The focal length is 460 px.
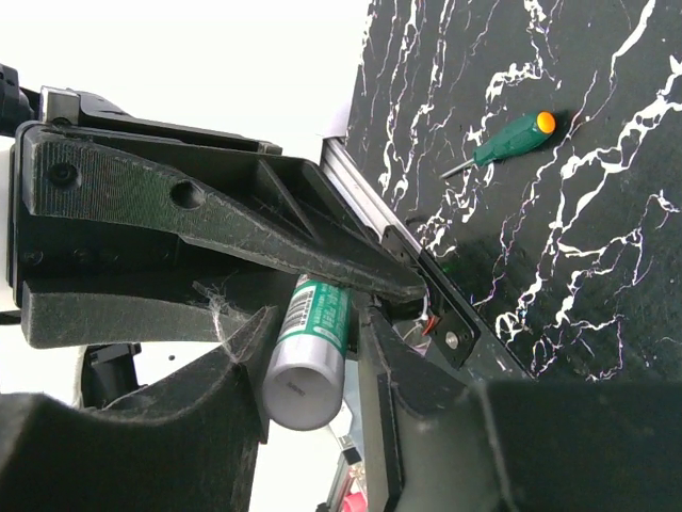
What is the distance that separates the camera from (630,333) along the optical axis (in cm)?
33.8

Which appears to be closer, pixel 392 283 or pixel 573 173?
pixel 392 283

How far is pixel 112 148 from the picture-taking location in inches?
5.26

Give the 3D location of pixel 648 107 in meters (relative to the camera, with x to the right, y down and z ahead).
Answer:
(0.200, -0.097, 0.299)

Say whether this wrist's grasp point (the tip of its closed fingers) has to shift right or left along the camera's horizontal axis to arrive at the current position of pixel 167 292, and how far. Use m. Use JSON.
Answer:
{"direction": "left", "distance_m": 0.051}

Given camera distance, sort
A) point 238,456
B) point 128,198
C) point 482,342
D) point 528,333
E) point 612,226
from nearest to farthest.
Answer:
point 238,456
point 128,198
point 612,226
point 528,333
point 482,342

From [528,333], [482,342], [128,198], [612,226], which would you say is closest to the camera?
[128,198]

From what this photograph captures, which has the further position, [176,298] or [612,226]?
[612,226]

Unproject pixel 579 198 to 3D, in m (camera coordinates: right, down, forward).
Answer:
(0.185, -0.044, 0.357)

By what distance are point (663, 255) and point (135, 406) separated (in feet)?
1.126

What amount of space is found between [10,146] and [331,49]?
1.880ft

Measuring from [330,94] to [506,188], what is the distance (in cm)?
36.1

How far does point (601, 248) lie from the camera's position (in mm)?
347

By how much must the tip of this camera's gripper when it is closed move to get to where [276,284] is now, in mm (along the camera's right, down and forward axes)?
(-17, -8, 29)

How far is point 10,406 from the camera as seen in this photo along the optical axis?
0.033 metres

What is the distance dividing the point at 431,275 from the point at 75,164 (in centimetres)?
46.6

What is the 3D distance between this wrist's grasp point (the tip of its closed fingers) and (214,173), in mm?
62

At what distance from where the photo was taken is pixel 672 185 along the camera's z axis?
29.4 cm

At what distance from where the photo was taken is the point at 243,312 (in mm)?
154

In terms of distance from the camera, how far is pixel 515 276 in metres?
0.431

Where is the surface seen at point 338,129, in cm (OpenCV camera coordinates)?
(-0.4, -19.6, 72.1)

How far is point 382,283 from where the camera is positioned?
14.4 cm

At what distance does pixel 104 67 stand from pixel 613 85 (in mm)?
523

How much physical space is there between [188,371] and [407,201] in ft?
1.654

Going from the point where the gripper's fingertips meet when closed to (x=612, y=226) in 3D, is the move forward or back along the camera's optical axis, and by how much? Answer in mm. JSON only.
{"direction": "forward", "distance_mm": 187}

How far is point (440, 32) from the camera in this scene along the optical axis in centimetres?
46.4

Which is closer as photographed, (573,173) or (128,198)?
(128,198)
